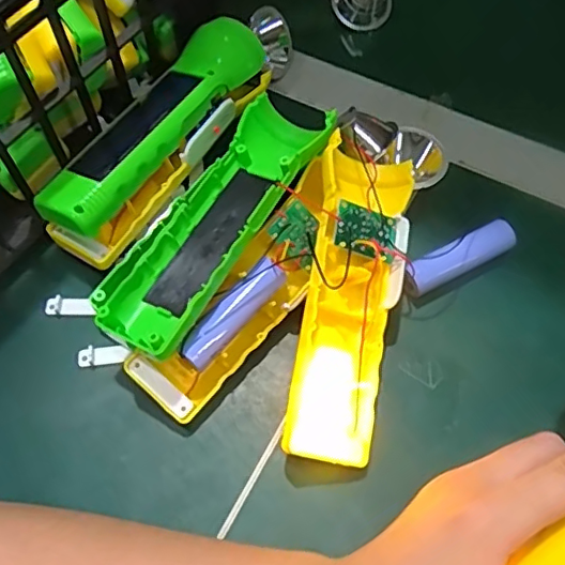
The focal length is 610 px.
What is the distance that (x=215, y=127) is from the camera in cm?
35.8

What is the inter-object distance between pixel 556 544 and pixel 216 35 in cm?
31.9

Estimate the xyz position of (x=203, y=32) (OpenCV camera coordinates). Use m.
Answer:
(-0.048, -0.154, 0.372)

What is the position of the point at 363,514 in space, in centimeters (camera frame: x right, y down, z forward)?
(3.7, 10.7, 28.3)

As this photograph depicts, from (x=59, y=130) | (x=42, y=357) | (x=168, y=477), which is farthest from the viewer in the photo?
(x=59, y=130)

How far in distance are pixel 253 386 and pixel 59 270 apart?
13.0 centimetres

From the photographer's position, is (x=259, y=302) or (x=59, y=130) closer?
(x=259, y=302)

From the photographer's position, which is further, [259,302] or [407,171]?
[407,171]

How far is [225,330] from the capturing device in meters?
0.297

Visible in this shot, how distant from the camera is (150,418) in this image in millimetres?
305

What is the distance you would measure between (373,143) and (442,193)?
0.058 meters

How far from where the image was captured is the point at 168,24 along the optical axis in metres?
0.379

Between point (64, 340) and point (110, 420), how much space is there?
0.052 metres

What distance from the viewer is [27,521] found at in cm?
24.1

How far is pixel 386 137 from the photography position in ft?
1.154

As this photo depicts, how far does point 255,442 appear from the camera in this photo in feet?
0.983

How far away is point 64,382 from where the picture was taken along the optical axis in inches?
12.37

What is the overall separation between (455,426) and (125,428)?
163 millimetres

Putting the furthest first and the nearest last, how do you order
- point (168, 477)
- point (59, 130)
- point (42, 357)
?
point (59, 130) → point (42, 357) → point (168, 477)

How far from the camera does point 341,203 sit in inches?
11.90

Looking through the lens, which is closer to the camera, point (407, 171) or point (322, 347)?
point (322, 347)

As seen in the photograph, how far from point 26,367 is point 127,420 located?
6.3 centimetres

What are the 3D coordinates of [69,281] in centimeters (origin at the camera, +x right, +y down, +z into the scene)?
(-12.0, 0.0, 34.1)
